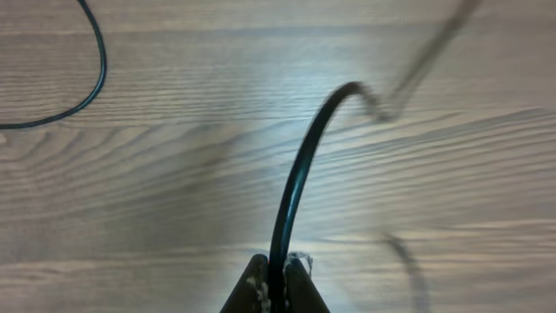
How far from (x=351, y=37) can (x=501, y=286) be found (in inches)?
12.26

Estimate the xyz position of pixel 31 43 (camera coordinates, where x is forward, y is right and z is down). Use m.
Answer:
(0.298, -0.225, -0.103)

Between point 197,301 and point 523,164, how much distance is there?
0.370 meters

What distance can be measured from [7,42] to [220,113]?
201 millimetres

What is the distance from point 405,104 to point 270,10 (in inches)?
6.42

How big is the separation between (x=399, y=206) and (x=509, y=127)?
0.146 meters

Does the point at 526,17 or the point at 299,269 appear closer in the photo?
the point at 299,269

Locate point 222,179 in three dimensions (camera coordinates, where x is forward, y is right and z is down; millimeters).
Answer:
(320, -54, 22)

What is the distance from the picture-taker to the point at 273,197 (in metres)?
0.325

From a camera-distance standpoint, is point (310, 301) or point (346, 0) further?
point (346, 0)

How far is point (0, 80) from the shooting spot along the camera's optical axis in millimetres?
297

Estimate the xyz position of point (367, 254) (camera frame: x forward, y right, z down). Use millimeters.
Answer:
(337, 93, 101)

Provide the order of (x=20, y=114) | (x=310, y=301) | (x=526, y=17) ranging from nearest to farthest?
(x=310, y=301) → (x=20, y=114) → (x=526, y=17)

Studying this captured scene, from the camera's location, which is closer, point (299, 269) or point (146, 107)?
point (299, 269)

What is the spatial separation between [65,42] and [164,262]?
0.739 feet

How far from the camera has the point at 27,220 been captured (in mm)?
306

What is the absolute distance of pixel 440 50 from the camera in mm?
332

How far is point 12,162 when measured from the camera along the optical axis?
303mm

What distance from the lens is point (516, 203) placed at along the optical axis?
34.9 centimetres

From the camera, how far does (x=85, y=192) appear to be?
1.014ft

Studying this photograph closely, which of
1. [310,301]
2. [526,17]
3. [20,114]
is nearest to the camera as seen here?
[310,301]

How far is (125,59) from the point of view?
0.306m

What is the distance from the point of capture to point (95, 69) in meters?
0.304
